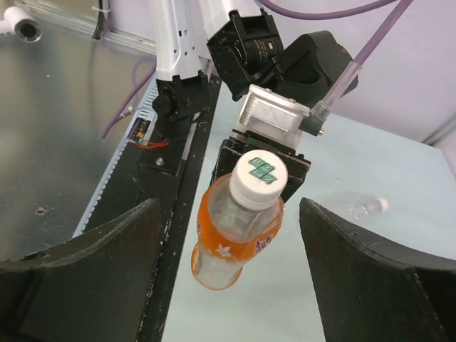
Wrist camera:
### Considering only straight-line distance, is the white cap at pixel [258, 179] within 9 mm of the gripper's fingertips?
No.

### the move from the white cap at pixel [258, 179] to the orange bottle at pixel [241, 208] in camera left/right, up/down, forward/back?
9 mm left, 17 mm down, 10 mm forward.

